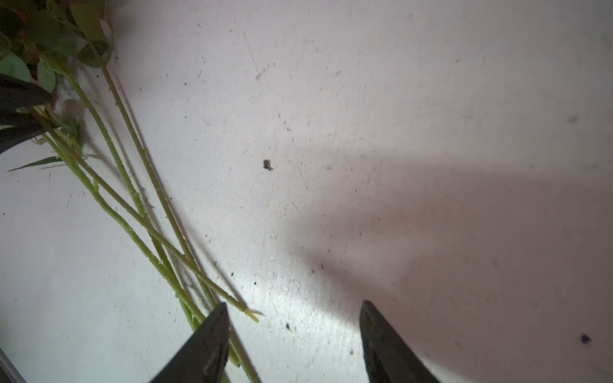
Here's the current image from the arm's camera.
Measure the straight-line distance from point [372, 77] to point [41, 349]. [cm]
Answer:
43.0 cm
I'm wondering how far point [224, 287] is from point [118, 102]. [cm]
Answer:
19.2 cm
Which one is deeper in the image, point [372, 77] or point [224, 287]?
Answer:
point [224, 287]
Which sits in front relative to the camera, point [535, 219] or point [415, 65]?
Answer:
point [535, 219]
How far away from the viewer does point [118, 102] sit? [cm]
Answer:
20.4 cm
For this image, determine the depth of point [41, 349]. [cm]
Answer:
24.8 cm
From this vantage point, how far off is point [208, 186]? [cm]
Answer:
16.6 cm
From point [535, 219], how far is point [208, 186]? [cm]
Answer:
18.8 cm
